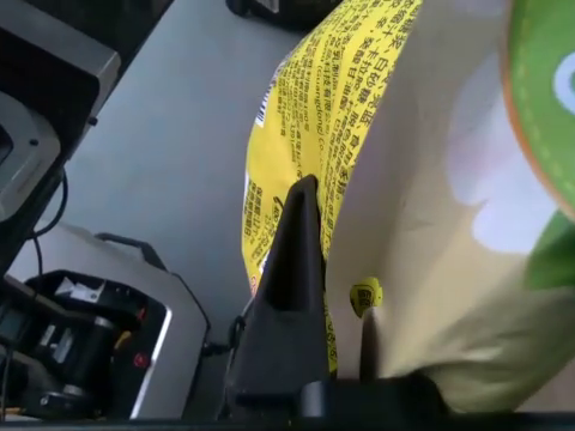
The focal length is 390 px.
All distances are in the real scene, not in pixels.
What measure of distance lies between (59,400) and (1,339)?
183 mm

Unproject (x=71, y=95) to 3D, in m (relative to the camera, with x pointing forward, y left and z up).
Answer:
(0.395, 0.215, 0.120)

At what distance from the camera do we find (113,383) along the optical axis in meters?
0.857

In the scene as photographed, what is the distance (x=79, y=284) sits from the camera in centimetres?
88.7

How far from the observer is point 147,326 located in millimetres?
875

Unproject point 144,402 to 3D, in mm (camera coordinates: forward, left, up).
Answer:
(789, 285, -375)

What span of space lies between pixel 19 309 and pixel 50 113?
56.1 cm

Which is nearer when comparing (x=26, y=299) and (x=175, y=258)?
(x=26, y=299)

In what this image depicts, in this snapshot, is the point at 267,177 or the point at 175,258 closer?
the point at 267,177

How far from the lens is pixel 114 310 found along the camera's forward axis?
87.6 cm

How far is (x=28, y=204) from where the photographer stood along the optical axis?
0.350 metres

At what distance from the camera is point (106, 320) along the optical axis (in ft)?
2.884

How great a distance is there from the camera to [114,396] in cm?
84.0

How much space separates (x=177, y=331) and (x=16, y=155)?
60.8 centimetres

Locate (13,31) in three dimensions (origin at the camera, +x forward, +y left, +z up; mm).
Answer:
(378, 260, 175)

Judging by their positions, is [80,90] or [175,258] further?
[175,258]

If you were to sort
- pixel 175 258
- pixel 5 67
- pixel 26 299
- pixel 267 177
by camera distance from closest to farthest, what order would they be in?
1. pixel 267 177
2. pixel 5 67
3. pixel 26 299
4. pixel 175 258

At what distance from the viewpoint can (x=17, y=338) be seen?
76.4cm

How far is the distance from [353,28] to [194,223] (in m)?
1.211

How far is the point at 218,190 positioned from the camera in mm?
1356

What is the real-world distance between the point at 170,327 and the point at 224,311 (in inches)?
12.58

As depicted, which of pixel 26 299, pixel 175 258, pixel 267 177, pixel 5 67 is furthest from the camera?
pixel 175 258

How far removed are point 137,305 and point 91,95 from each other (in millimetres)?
604
